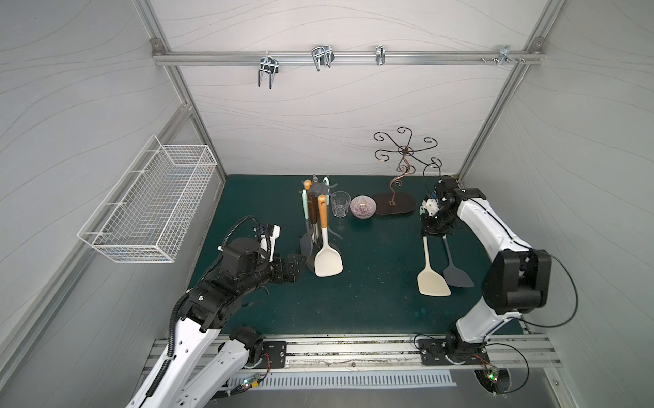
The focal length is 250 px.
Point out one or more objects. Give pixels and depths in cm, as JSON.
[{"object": "grey utensil rack stand", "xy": [318, 188], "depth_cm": 64.8}, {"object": "pink striped bowl", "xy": [363, 206], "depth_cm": 110.1}, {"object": "brown metal scroll stand", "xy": [392, 203], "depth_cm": 111.1}, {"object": "clear drinking glass", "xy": [340, 200], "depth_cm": 108.5}, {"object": "grey utensil mint handle", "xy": [306, 238], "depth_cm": 88.5}]
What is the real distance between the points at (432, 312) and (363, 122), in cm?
76.2
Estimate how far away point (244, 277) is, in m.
0.529
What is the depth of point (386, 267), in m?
0.942
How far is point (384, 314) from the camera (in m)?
0.828
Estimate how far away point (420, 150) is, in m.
0.881
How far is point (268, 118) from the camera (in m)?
1.031
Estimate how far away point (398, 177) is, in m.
0.991
